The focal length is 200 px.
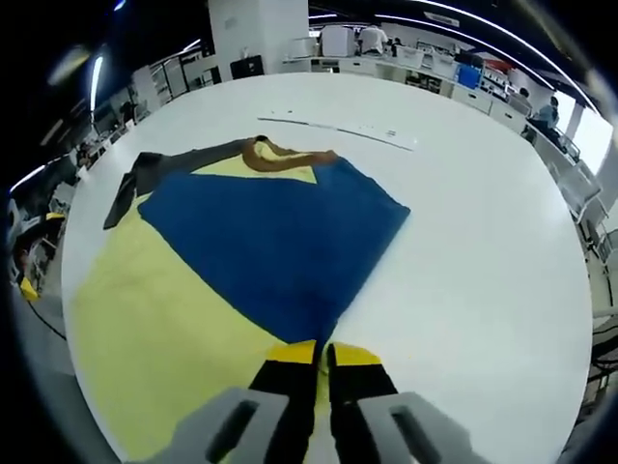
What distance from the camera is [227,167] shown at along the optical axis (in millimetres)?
230

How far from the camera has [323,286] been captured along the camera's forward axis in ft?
0.45

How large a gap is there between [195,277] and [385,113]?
419 mm

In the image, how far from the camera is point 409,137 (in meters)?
0.27

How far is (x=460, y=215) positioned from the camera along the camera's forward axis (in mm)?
177

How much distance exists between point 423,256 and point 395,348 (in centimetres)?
7.8

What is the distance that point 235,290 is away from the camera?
5.44 inches

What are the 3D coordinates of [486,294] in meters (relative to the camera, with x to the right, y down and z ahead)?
(0.143, 0.040, 0.129)

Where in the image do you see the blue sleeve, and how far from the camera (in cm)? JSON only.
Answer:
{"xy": [280, 242], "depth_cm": 15.6}

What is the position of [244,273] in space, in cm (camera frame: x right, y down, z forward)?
(-5.6, 1.9, 14.4)

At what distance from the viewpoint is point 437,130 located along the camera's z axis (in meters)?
0.30

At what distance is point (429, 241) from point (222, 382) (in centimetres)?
19.7

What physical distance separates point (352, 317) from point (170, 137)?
23.01 inches

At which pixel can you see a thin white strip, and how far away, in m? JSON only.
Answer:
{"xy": [338, 127], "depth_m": 0.286}

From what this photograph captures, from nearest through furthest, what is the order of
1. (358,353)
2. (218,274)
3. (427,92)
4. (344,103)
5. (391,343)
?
(358,353), (391,343), (218,274), (344,103), (427,92)

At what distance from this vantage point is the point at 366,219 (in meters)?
0.17

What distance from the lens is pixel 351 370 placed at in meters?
0.08

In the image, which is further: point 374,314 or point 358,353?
point 374,314

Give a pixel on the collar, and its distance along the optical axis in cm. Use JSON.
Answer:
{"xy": [280, 153], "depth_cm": 23.6}
